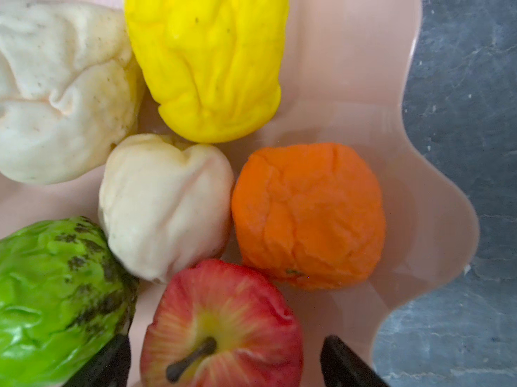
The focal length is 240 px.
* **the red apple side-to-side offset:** Left by 0.001 m.
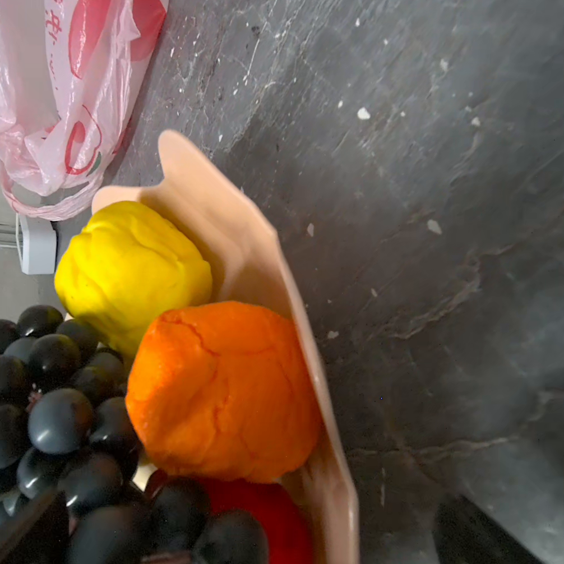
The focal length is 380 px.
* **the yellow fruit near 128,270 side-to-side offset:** Left by 0.052 m.
